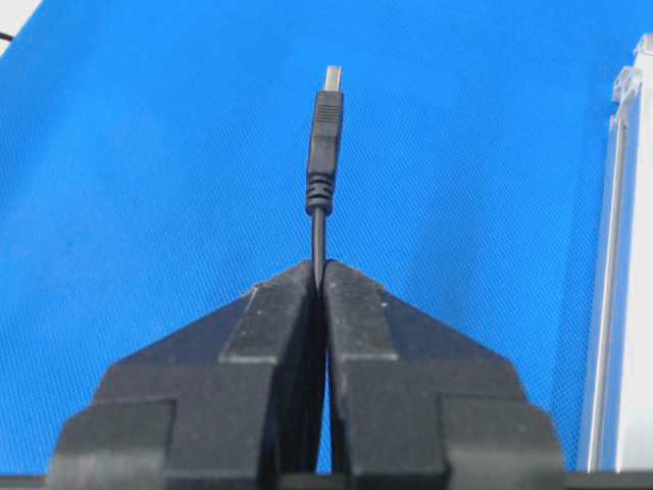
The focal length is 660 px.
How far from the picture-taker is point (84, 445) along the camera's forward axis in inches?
2.59

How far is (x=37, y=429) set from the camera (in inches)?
8.13

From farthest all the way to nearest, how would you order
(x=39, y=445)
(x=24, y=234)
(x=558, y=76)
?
(x=558, y=76) > (x=24, y=234) > (x=39, y=445)

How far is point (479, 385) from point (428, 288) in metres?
0.155

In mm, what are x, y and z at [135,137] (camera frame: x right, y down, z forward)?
(-73, -46, 258)

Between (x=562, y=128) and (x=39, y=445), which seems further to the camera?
(x=562, y=128)

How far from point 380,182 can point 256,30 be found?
9.3 centimetres

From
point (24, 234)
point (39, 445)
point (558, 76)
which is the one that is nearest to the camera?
point (39, 445)

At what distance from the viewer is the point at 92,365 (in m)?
0.216

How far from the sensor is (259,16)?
28.9 centimetres

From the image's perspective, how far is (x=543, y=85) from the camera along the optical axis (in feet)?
0.887

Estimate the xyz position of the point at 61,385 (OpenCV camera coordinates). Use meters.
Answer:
(-0.084, 0.042, 0.213)

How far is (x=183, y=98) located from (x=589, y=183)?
0.528 ft

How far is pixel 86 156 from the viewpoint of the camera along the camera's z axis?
0.253m

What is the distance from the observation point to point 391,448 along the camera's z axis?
6.6 cm

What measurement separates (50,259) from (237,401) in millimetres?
183

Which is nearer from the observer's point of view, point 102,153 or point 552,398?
point 552,398

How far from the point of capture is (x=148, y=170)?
0.250 meters

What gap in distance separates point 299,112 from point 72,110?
9.0cm

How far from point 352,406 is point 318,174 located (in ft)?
0.323

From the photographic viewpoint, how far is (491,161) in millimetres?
254

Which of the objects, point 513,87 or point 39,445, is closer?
point 39,445

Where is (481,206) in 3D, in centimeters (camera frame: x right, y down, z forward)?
(5.9, -1.8, 24.5)
